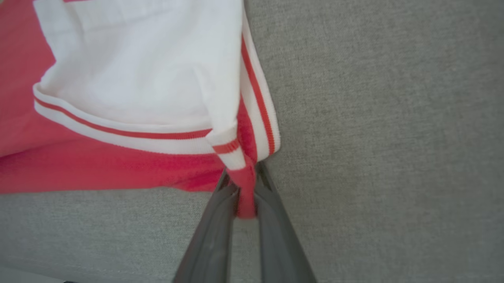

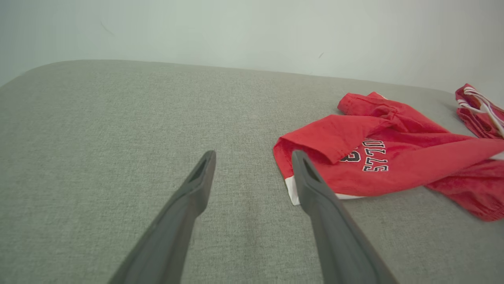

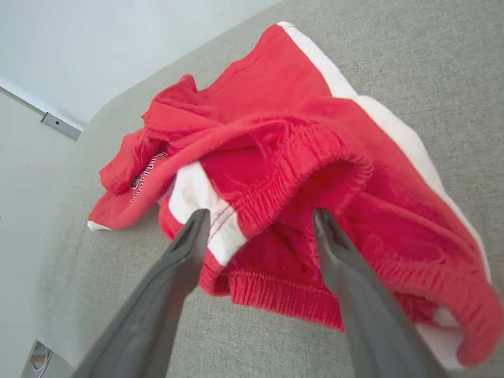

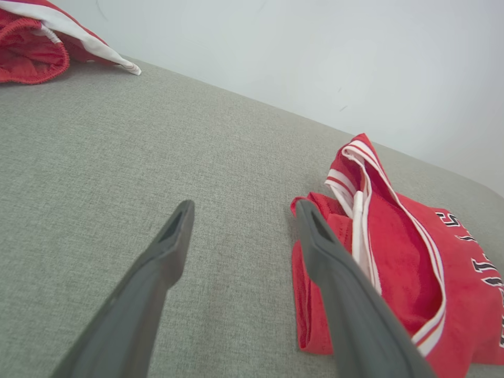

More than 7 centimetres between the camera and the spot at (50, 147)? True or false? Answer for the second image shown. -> true
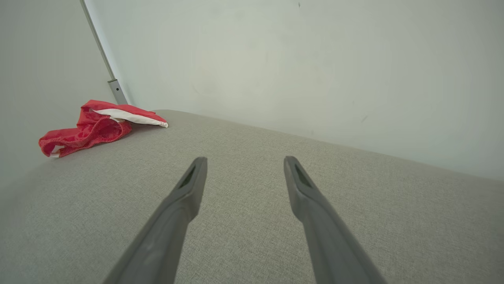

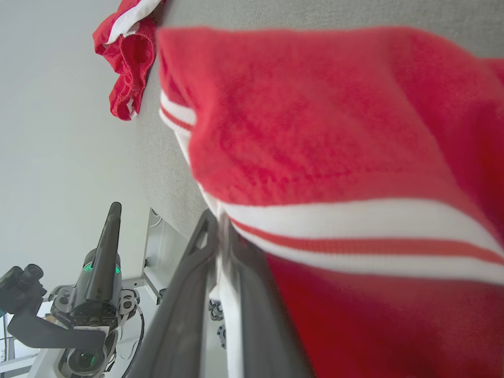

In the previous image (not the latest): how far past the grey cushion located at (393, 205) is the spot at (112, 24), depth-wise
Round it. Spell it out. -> fifty-four centimetres
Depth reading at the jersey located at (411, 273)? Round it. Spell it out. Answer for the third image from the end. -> nineteen centimetres
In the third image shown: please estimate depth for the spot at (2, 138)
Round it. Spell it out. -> eighty-seven centimetres
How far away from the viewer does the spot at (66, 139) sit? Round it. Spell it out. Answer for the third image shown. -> one hundred two centimetres
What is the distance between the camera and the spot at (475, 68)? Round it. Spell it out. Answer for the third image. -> thirteen centimetres
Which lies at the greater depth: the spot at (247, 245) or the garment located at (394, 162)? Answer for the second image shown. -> the garment located at (394, 162)
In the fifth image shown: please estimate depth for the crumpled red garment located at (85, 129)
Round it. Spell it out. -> forty-two centimetres
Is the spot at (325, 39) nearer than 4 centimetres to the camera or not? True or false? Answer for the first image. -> false
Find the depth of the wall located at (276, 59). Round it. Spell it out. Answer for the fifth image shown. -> forty-nine centimetres
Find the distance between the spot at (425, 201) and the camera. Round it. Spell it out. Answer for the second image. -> nineteen centimetres
